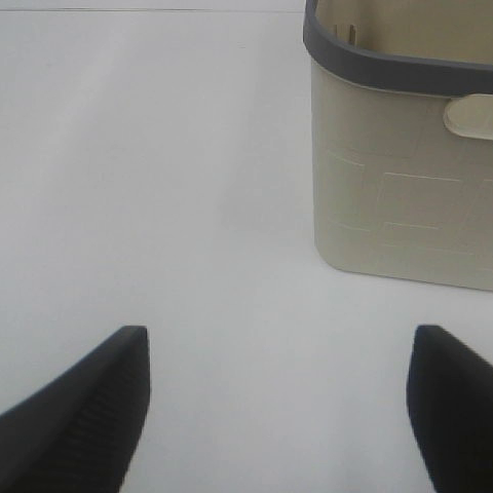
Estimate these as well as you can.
L/R of the bin at x=443, y=204 w.r.t. gripper: Right.
fingers to the bin at x=443, y=204 forward along the approach axis: 0.207 m.
